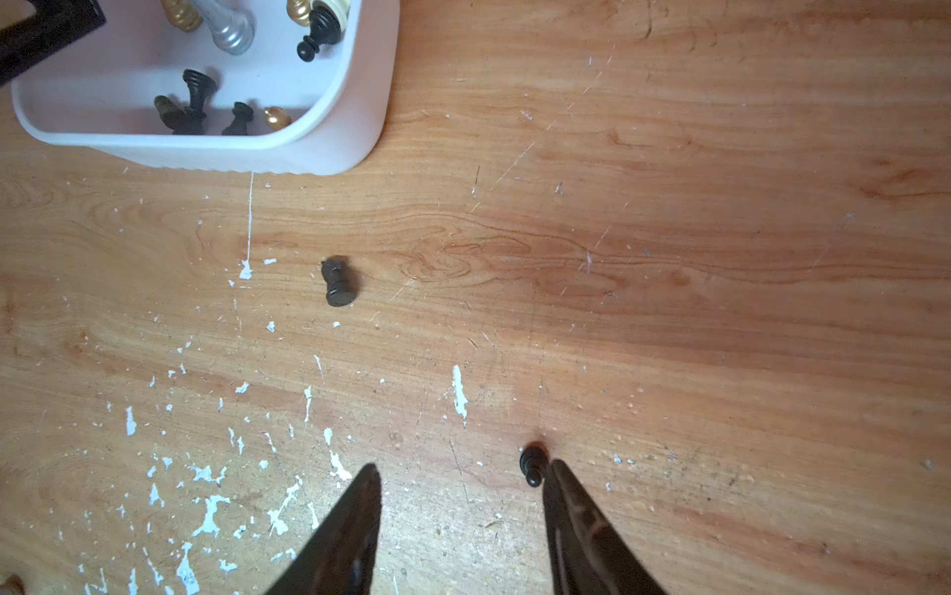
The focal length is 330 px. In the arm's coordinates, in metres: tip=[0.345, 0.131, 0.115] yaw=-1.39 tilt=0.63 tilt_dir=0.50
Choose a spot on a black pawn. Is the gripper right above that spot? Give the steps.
Black pawn: pixel (532, 464)
Going straight down, the gripper lands at: (505, 409)
Error right in the image ≈ 0.016 m
Error up in the image ≈ -0.024 m
Image right, in the arm's axes = (cos(yaw), sin(yaw)) = (cos(-1.39), sin(-1.39)) = (0.180, -0.984)
Image up, in the arm's axes = (-sin(yaw), cos(yaw)) = (0.984, 0.180)
Move = error right × image right + error up × image up = 0.016 × (0.180, -0.984) + (-0.024) × (0.984, 0.180) = (-0.021, -0.020) m
New position = tip + move = (0.345, 0.131) + (-0.021, -0.020) = (0.324, 0.111) m
Distance to move = √((-0.021)² + (-0.020)²) = 0.029 m
Lined up (within 0.02 m)? 0.029 ≥ 0.02, so no
